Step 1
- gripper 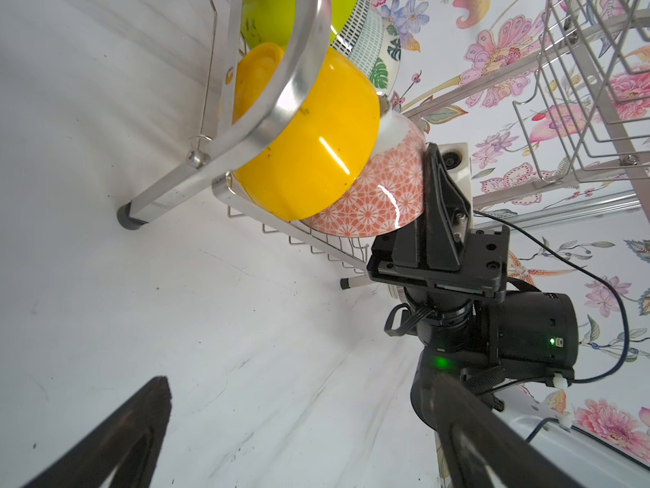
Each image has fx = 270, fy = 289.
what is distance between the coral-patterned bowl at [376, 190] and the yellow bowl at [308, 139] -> ~5.6 centimetres
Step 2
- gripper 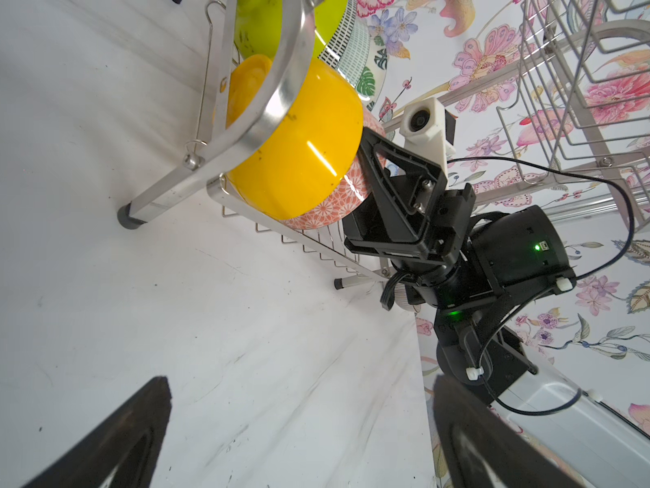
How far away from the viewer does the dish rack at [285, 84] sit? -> ~11.9 centimetres
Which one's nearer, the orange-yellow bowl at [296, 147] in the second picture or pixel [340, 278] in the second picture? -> the orange-yellow bowl at [296, 147] in the second picture
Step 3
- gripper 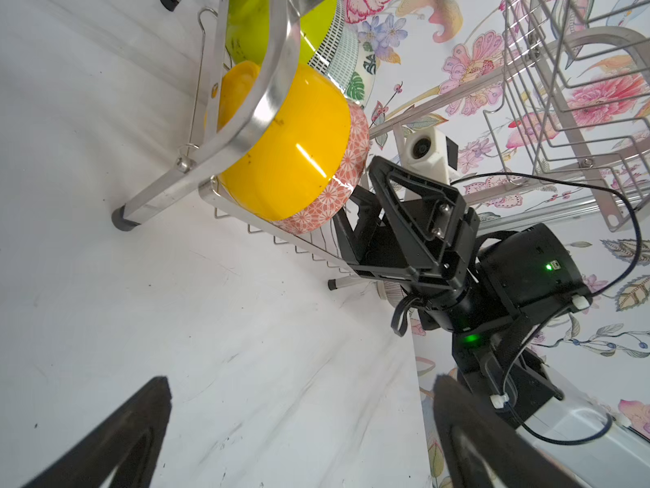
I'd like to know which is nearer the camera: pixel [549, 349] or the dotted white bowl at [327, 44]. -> the dotted white bowl at [327, 44]
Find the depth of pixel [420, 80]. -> ~53.9 centimetres
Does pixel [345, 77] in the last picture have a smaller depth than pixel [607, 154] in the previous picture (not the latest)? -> yes
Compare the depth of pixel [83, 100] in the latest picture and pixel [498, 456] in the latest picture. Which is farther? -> pixel [83, 100] in the latest picture
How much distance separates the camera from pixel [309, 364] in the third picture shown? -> ~34.6 centimetres
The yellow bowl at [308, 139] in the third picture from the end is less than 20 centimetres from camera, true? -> yes
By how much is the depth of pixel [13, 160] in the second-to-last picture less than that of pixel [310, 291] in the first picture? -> 20.9 centimetres
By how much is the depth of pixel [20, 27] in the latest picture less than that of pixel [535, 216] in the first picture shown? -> 67.9 centimetres
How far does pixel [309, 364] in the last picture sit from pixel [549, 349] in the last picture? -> ~69.0 centimetres
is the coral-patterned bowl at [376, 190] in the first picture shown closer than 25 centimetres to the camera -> yes
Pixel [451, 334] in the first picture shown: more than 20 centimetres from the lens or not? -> yes
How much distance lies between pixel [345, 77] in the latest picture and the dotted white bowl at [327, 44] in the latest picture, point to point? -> ~3.7 centimetres
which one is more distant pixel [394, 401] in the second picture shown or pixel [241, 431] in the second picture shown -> pixel [394, 401] in the second picture shown
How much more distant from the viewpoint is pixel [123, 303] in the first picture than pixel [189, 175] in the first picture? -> ~2.8 centimetres
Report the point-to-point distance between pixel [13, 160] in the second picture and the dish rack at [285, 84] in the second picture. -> ~15.3 centimetres
